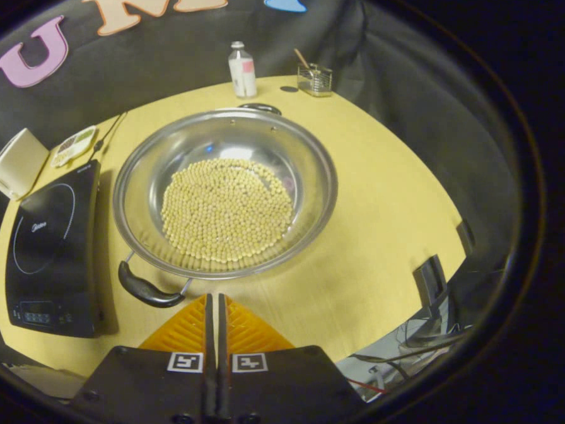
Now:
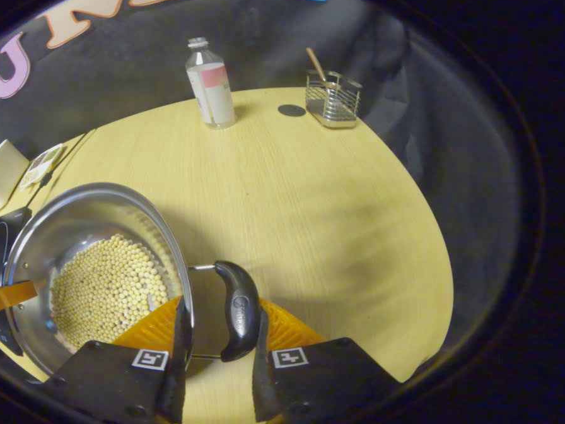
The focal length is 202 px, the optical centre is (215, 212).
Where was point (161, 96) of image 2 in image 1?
[187, 85]
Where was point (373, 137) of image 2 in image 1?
[347, 102]
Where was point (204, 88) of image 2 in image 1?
[242, 73]
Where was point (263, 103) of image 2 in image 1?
[268, 86]
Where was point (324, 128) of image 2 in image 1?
[313, 97]
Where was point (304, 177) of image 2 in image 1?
[315, 120]
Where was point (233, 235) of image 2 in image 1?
hidden
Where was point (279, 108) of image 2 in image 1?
[280, 88]
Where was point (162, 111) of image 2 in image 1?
[191, 94]
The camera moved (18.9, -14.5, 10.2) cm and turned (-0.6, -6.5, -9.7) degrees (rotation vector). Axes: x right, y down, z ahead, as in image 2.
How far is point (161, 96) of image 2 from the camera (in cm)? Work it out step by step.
Match in image 1: (187, 85)
Lens distortion: too large to triangulate
Depth ≈ 42.1 cm
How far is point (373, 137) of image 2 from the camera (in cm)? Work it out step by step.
Match in image 1: (347, 102)
Lens distortion: too large to triangulate
Depth ≈ 25.8 cm
